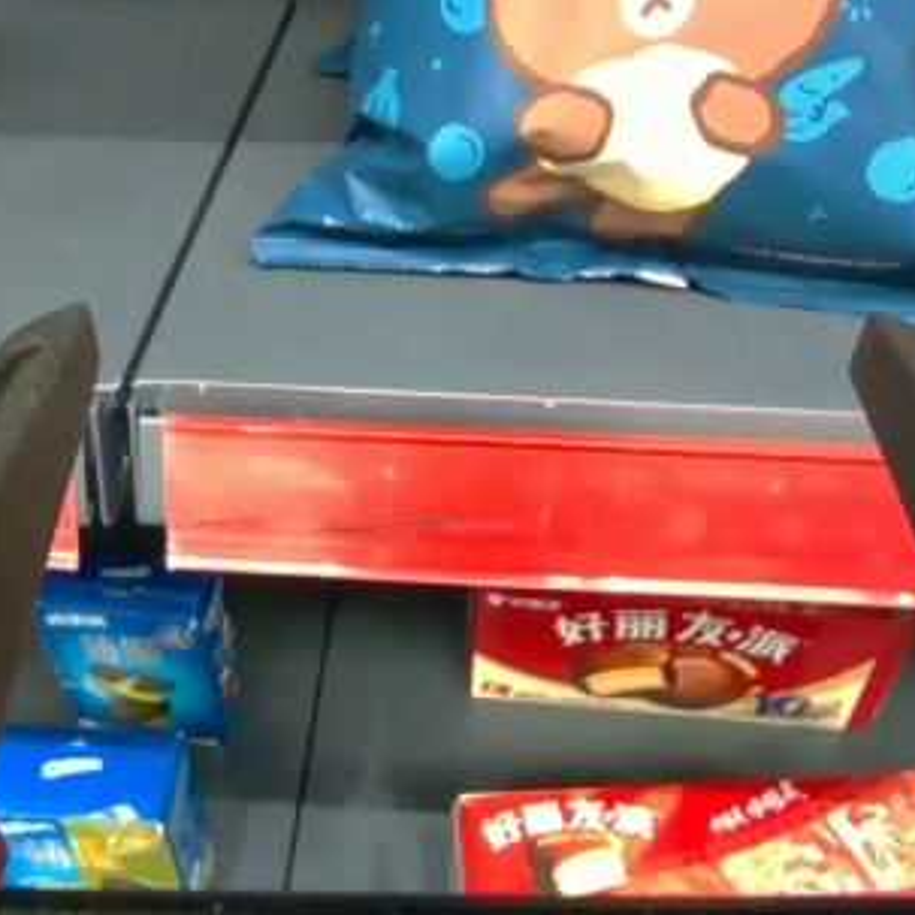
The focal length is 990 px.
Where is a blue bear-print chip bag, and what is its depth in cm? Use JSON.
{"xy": [647, 52], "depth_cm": 24.8}
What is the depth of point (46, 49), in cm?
42.0
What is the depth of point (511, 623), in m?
0.596
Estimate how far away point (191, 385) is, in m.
0.255
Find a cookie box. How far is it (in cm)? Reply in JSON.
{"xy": [762, 837], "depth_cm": 46.6}
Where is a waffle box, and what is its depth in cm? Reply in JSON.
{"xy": [668, 656], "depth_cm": 59.5}
